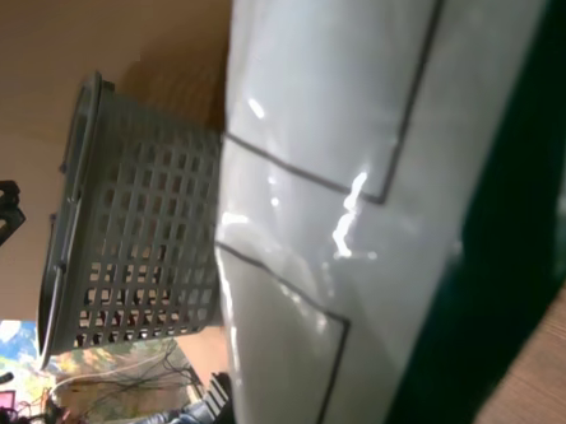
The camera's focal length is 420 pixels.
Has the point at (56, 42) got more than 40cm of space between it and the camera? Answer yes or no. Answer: Yes.
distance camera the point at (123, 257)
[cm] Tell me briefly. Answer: The distance between the lens and the point at (123, 257) is 61.0cm.
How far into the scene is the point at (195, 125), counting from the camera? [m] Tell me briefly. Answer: From the viewpoint of this photo, the point at (195, 125) is 0.654m away.
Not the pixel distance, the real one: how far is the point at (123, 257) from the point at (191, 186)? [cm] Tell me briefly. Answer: A straight line from the point at (123, 257) to the point at (191, 186) would be 14.6cm long.
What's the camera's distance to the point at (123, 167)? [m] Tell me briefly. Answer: The distance from the camera to the point at (123, 167) is 0.581m.
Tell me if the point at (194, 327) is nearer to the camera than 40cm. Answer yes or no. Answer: No.
